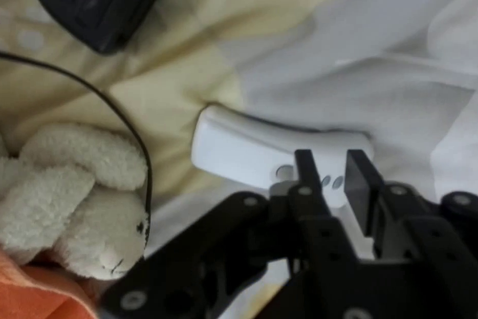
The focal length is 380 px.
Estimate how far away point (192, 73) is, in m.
0.237
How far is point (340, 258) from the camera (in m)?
0.088
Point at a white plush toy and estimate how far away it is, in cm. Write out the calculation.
Location: (97, 206)
Opposite edges: (3, 249), (48, 125)
Apparent size = sqrt((48 - 3)^2 + (249 - 125)^2) = 132 px
Real size ≈ 7.7 cm
Depth = focal length * real size / apparent size = 380 * 7.7 / 132 = 22.2 cm
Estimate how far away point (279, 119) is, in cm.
26.1
